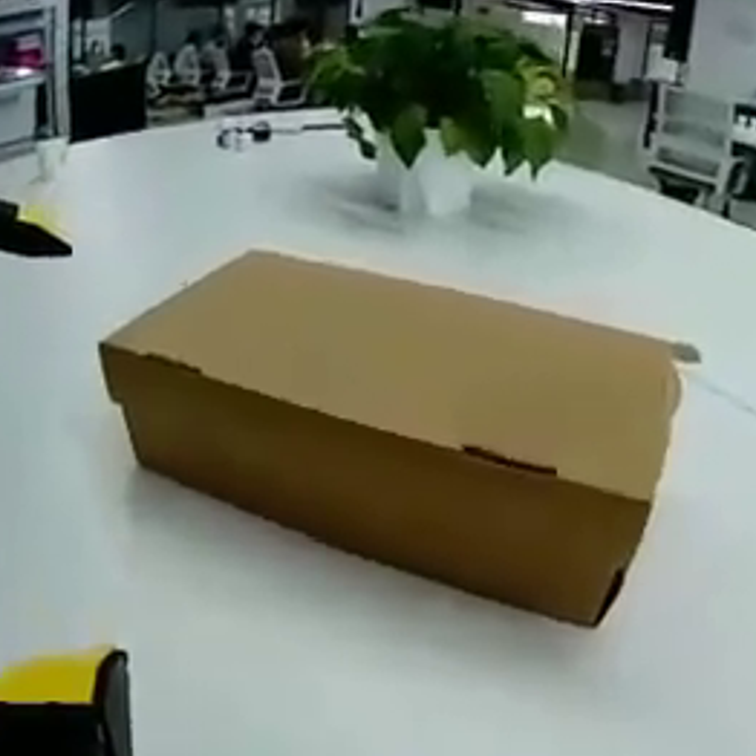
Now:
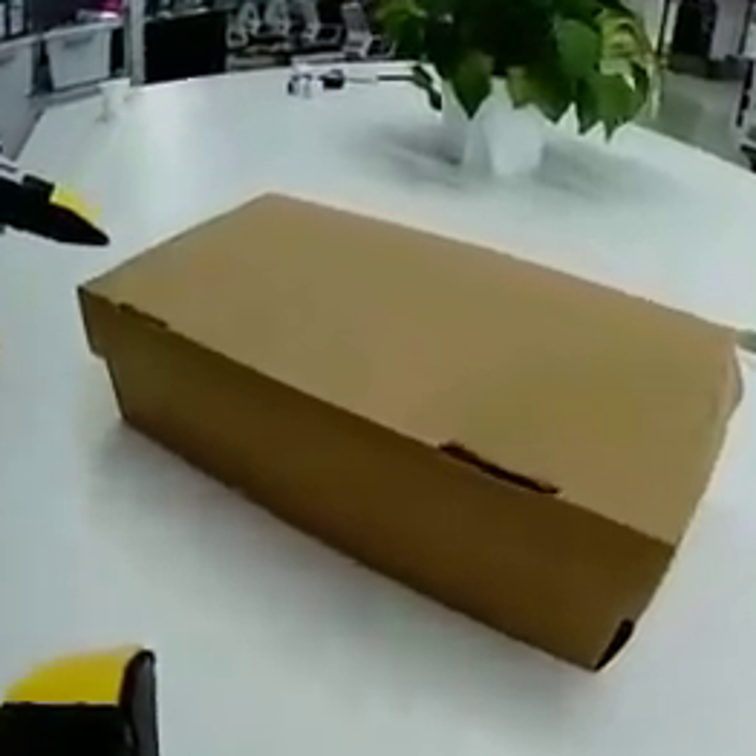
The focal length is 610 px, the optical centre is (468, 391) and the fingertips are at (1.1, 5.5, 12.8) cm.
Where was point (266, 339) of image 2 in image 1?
[283, 378]
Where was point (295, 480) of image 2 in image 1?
[319, 497]
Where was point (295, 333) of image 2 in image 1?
[314, 372]
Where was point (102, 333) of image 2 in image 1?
[123, 383]
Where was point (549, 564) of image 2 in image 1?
[552, 536]
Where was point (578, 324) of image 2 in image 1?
[544, 348]
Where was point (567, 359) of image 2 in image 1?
[541, 376]
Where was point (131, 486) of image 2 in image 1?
[158, 524]
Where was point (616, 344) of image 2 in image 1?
[578, 362]
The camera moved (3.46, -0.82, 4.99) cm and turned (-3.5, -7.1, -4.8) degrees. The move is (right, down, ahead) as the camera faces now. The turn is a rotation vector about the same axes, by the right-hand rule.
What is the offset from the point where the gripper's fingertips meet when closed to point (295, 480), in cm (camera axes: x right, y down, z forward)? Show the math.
In image 1: (319, 497)
Lens distortion: small
Corrected for the turn = (319, 497) rotated by (3.5, 7.1, 4.8) degrees = (391, 448)
Parallax in x = 391 - 295 = 96 px
Pixels from centre = 391 - 468 = -77 px
Depth = (focal length × move right - pixels from centre × move ahead) / parallax = (610 × 3.46 - (-77) × 4.99) / 96 = (2110.6 - (-384.23)) / 96 = 2494.83 / 96 = 26.0 cm
Right of the camera ≈ -7.6 cm
Down from the camera ≈ 3.9 cm
From the fingertips = (right, down, depth) - fingertips = (-7.6, 3.9, 26.0) - (1.1, 5.5, 12.8) = (-8.7, -1.6, 13.2) cm
If I closed now, would that point be between the fingertips? no
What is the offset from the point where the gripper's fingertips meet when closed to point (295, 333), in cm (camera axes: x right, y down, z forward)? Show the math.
In image 1: (314, 372)
Lens distortion: small
Corrected for the turn = (314, 372) rotated by (3.5, 7.1, 4.8) degrees = (395, 326)
Parallax in x = 395 - 295 = 100 px
Pixels from centre = 395 - 468 = -73 px
Depth = (focal length × move right - pixels from centre × move ahead) / parallax = (610 × 3.46 - (-73) × 4.99) / 100 = (2110.6 - (-364.27)) / 100 = 2474.87 / 100 = 24.7 cm
Right of the camera ≈ -7.2 cm
Down from the camera ≈ -2.4 cm
From the fingertips = (right, down, depth) - fingertips = (-7.2, -2.4, 24.7) - (1.1, 5.5, 12.8) = (-8.3, -7.9, 11.9) cm
If I closed now, would that point be between the fingertips? no
